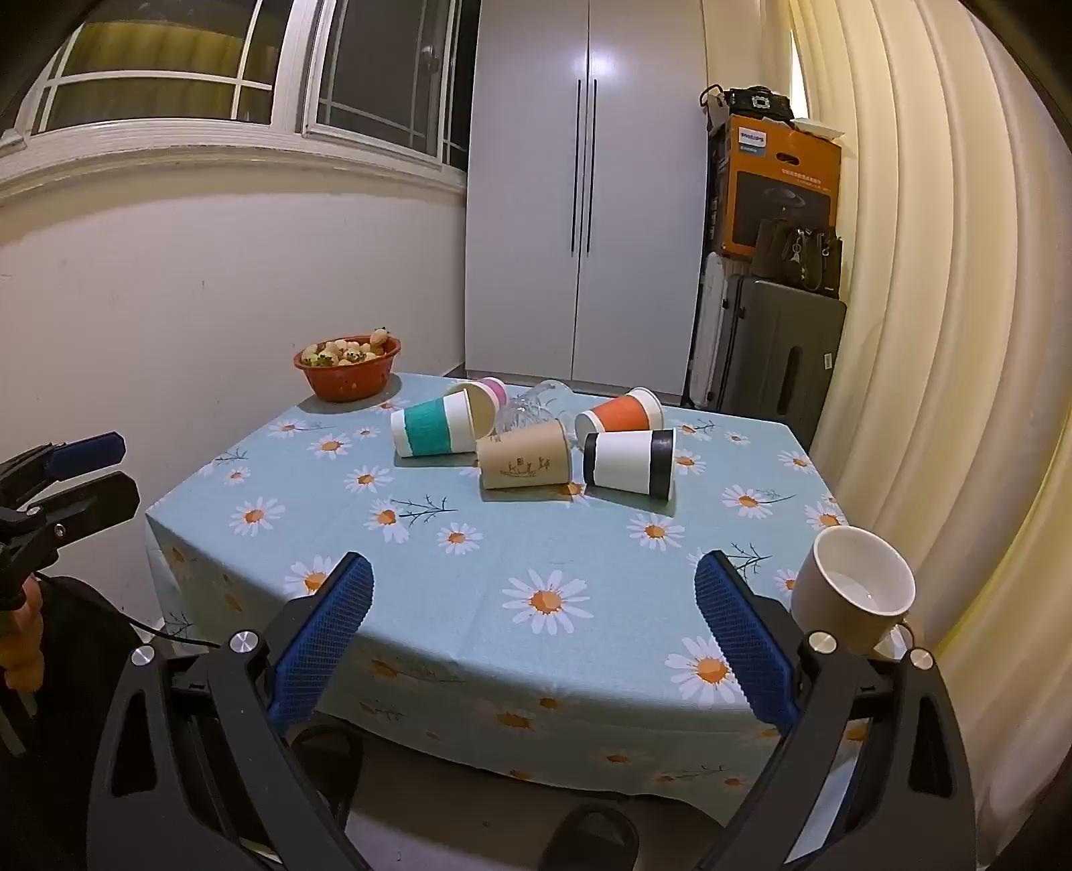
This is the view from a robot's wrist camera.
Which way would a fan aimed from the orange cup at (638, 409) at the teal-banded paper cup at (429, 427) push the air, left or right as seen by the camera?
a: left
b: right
a
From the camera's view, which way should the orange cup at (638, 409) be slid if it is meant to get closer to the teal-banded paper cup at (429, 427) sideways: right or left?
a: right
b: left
b
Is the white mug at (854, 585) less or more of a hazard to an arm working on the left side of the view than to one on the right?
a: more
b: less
b
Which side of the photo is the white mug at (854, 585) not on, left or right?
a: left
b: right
a
